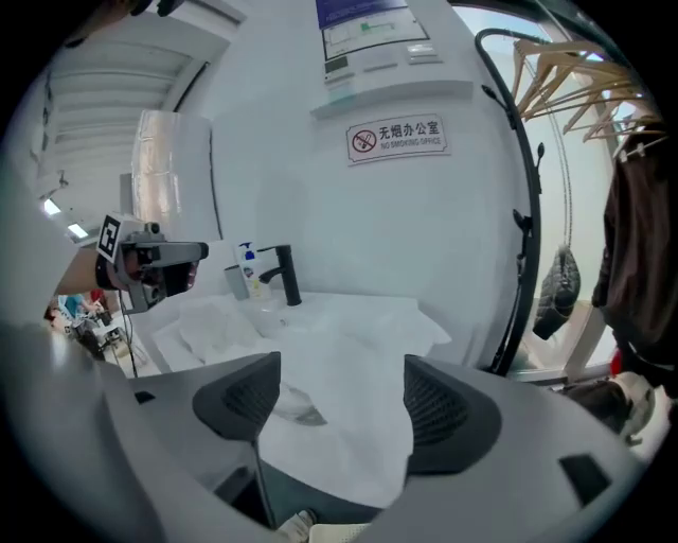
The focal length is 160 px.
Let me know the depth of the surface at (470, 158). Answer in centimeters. approximately 25.2 cm
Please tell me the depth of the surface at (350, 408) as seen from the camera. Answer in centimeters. approximately 17.6 cm
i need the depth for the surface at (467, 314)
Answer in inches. approximately 13.7 in
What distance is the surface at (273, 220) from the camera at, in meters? approximately 0.531 m
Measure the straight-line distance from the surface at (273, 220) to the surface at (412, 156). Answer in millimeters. approximately 472 mm
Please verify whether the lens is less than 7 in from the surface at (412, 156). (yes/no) no
